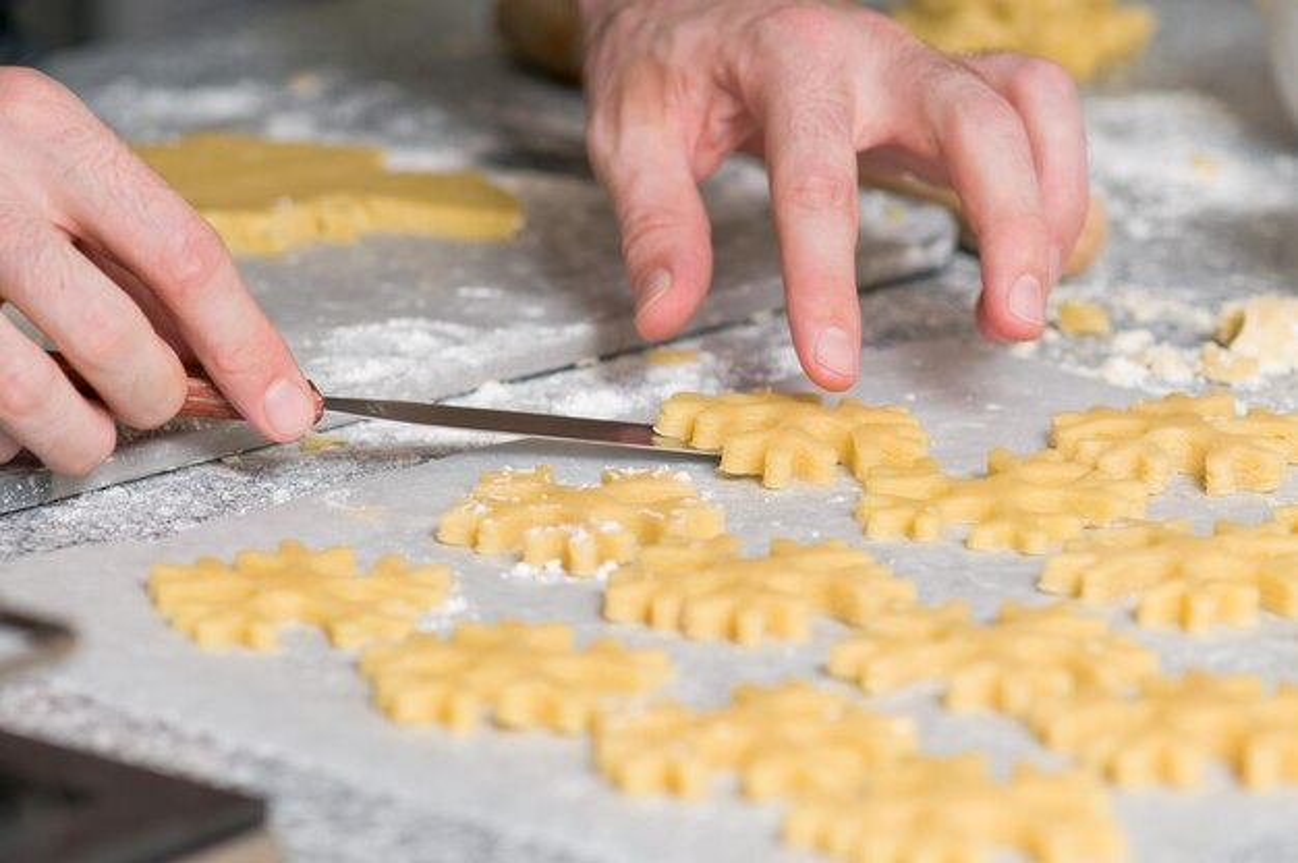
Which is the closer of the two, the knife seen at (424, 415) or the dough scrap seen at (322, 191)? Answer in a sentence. Between the knife seen at (424, 415) and the dough scrap seen at (322, 191), the lens is nearest to the knife.
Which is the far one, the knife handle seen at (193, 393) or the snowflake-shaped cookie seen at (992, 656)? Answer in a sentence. Ranking the knife handle seen at (193, 393) and the snowflake-shaped cookie seen at (992, 656) by depth, the farther comes out as the knife handle.
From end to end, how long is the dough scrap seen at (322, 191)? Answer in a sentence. Measured along its longest side, the dough scrap seen at (322, 191) is about 5.2 inches.
